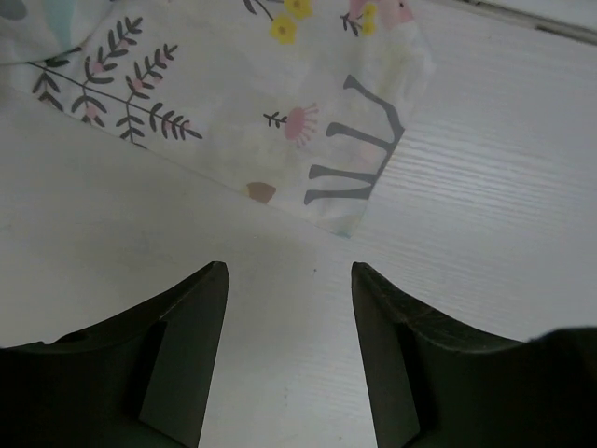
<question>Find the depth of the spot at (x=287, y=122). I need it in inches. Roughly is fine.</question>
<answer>8</answer>
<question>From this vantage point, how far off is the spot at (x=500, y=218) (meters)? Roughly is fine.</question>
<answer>0.20</answer>
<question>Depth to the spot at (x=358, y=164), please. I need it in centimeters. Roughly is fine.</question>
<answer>20</answer>
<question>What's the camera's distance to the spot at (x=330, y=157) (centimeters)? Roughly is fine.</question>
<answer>20</answer>
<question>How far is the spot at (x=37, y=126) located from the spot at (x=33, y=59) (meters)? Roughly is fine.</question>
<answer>0.03</answer>
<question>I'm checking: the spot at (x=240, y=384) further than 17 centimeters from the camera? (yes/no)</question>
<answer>Yes</answer>
